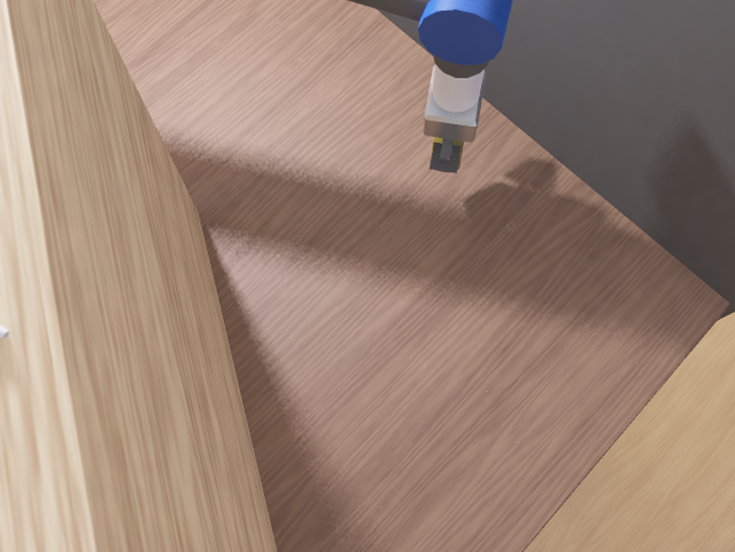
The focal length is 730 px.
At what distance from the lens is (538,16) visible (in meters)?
0.76

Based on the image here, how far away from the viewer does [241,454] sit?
0.69m

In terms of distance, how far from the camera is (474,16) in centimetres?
55.6

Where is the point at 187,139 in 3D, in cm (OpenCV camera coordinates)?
(-22.4, -17.0, 91.5)

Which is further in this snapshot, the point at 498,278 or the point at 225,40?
the point at 225,40

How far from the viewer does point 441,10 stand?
0.56 metres

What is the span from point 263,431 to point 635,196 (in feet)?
1.65

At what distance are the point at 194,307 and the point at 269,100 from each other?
39.8cm

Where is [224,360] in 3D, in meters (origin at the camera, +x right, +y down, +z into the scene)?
(-0.146, 0.086, 0.748)

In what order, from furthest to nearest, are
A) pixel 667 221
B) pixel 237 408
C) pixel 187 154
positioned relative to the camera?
1. pixel 187 154
2. pixel 667 221
3. pixel 237 408

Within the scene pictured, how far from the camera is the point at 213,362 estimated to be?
0.65 metres

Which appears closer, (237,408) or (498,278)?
(237,408)

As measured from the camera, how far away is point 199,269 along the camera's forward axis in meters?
0.74

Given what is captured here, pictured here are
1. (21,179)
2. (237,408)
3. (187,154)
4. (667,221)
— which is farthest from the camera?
(187,154)

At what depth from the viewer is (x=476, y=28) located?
568 mm

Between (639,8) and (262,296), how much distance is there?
1.613 feet

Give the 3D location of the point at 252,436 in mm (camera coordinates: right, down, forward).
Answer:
(-127, 176, 807)

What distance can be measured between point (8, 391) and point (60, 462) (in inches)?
1.23

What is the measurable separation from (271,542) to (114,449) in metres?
0.50

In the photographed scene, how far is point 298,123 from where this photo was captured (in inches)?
36.45

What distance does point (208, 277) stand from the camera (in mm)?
804

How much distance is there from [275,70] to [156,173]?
0.39 meters

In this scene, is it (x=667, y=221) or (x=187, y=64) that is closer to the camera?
(x=667, y=221)
